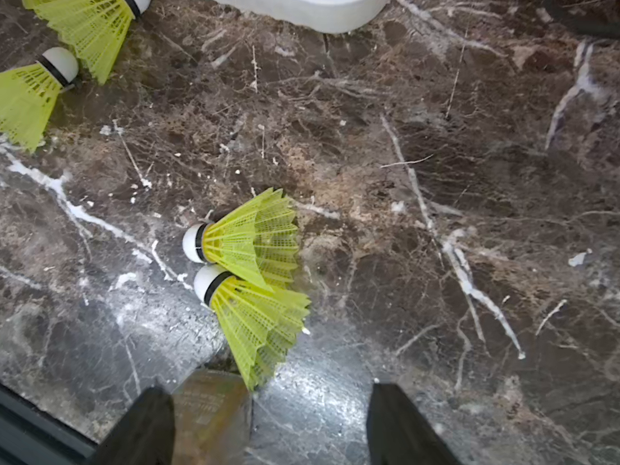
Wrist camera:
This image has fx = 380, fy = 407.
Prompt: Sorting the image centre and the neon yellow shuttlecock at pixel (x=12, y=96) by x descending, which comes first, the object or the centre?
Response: The centre

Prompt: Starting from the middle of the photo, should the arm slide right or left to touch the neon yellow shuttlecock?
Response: Left

